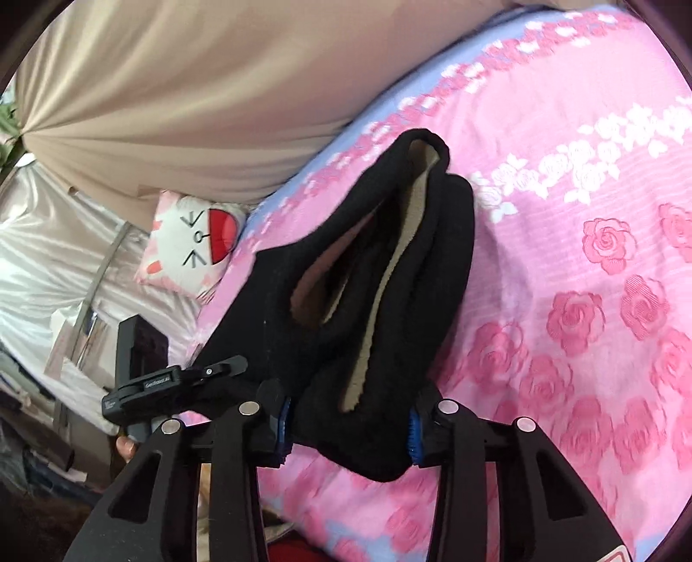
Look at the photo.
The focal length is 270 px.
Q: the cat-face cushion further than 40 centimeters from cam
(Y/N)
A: Y
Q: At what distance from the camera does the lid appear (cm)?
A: Not in frame
